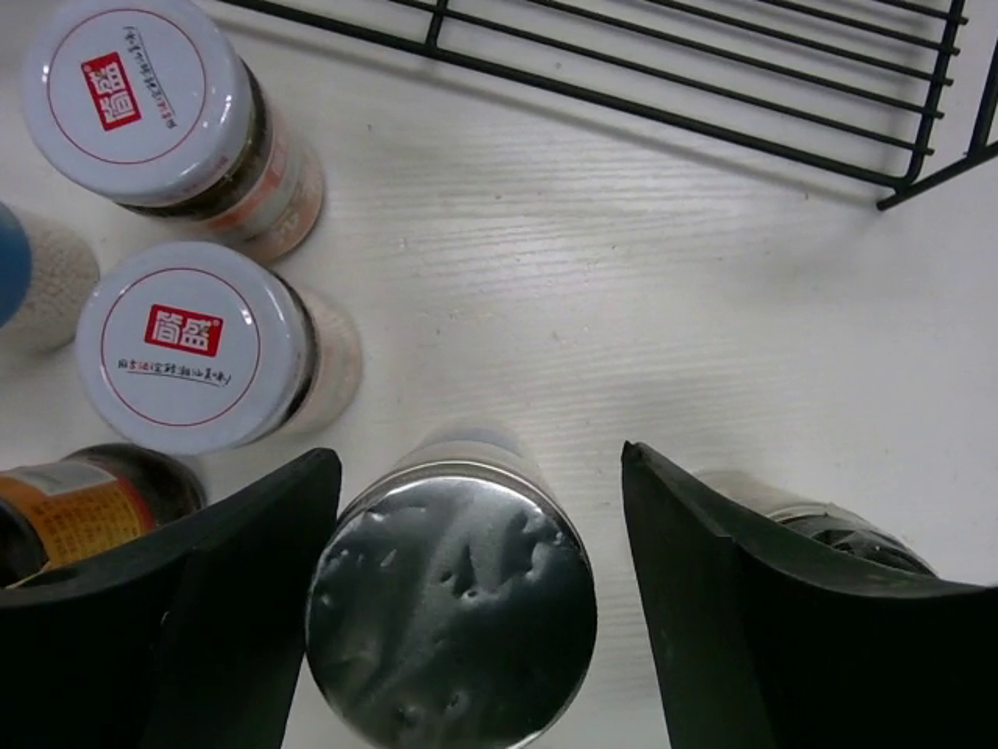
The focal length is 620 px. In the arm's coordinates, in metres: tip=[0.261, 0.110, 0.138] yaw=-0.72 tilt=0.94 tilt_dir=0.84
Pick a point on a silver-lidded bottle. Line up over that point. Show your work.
Silver-lidded bottle: pixel (452, 615)
Going straight down, the gripper lands at: (480, 458)
Offset right in the image ≈ -0.004 m
Offset up in the image ≈ -0.024 m
Image right, in the arm's axes = (cos(yaw), sin(yaw)) = (cos(-0.72), sin(-0.72)) = (0.752, -0.659)
Image up, in the arm's axes = (-sin(yaw), cos(yaw)) = (0.659, 0.752)
Move = offset right × image right + offset up × image up = -0.004 × (0.752, -0.659) + (-0.024) × (0.659, 0.752) = (-0.019, -0.015) m
Goal = tip + move = (0.261, 0.110) + (-0.019, -0.015) = (0.242, 0.095) m
Distance to move = √((-0.019)² + (-0.015)²) = 0.024 m
Lined up before moving (within 0.02 m)? 0.024 ≥ 0.02, so no
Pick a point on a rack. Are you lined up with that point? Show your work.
Rack: pixel (847, 77)
Going straight down, the gripper lands at: (480, 458)
Offset right in the image ≈ 0.165 m
Offset up in the image ≈ 0.164 m
Image right, in the arm's axes = (cos(yaw), sin(yaw)) = (cos(-0.72), sin(-0.72)) = (0.752, -0.659)
Image up, in the arm's axes = (-sin(yaw), cos(yaw)) = (0.659, 0.752)
Move = offset right × image right + offset up × image up = 0.165 × (0.752, -0.659) + 0.164 × (0.659, 0.752) = (0.232, 0.015) m
Goal = tip + move = (0.261, 0.110) + (0.232, 0.015) = (0.493, 0.125) m
Distance to move = √(0.232² + 0.015²) = 0.232 m
Lined up (within 0.02 m)? 0.232 ≥ 0.02, so no
